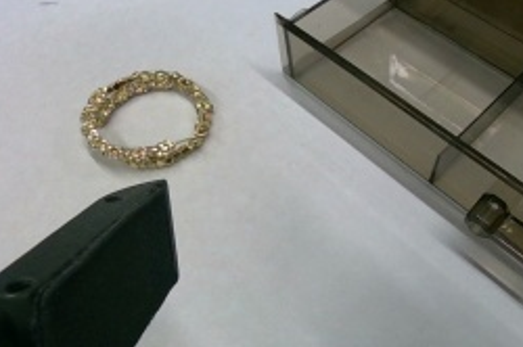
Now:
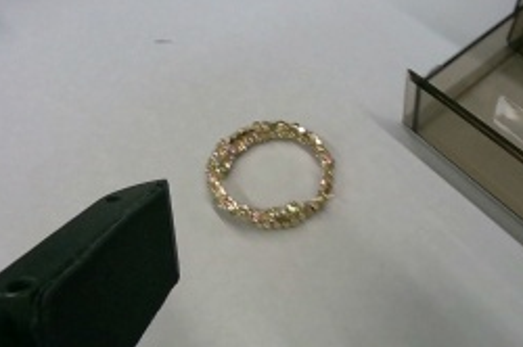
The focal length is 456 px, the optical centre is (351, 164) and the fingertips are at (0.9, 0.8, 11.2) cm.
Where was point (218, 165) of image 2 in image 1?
[94, 111]
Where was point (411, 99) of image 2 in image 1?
[283, 44]
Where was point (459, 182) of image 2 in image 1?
[333, 122]
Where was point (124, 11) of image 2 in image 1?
out of view
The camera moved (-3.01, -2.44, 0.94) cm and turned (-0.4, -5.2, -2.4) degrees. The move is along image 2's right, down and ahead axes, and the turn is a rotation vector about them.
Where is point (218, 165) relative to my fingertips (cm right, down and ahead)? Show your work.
Match in image 1: (94, 111)
Lens distortion: small
With the camera's turn undone = (94, 111) rotated by (0.4, 5.2, 2.4) degrees = (148, 101)
Disparity in x = 148 − 218 = -70 px
Pixels from centre = 148 − 351 = -203 px
Depth = (focal length × move right − pixels from centre × move ahead) ÷ disparity = (456 × (-3.01) − (-203) × 0.94) ÷ (-70) = (-1372.56 − (-190.82)) ÷ (-70) = -1181.74 ÷ (-70) = 16.9 cm
Right of the camera = (x − centre x) × depth ÷ focal length = (218 − 351) × 16.9 ÷ 456 = -4.9 cm
Down from the camera = (y − centre y) × depth ÷ focal length = (165 − 164) × 16.9 ÷ 456 = 0.0 cm
From the fingertips = (right, down, depth) − fingertips = (-4.9, 0.0, 16.9) − (0.9, 0.8, 11.2) = (-5.8, -0.8, 5.7) cm
Between the fingers? no
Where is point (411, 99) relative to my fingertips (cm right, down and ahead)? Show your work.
Match in image 1: (283, 44)
Lens distortion: small
With the camera's turn undone = (283, 44) rotated by (0.4, 5.2, 2.4) degrees = (330, 40)
Disparity in x = 330 − 411 = -81 px
Pixels from centre = 330 − 351 = -21 px
Depth = (focal length × move right − pixels from centre × move ahead) ÷ disparity = (456 × (-3.01) − (-21) × 0.94) ÷ (-81) = (-1372.56 − (-19.74)) ÷ (-81) = -1352.82 ÷ (-81) = 16.7 cm
Right of the camera = (x − centre x) × depth ÷ focal length = (411 − 351) × 16.7 ÷ 456 = 2.2 cm
Down from the camera = (y − centre y) × depth ÷ focal length = (99 − 164) × 16.7 ÷ 456 = -2.4 cm
From the fingertips = (right, down, depth) − fingertips = (2.2, -2.4, 16.7) − (0.9, 0.8, 11.2) = (1.3, -3.2, 5.5) cm
Between the fingers? no
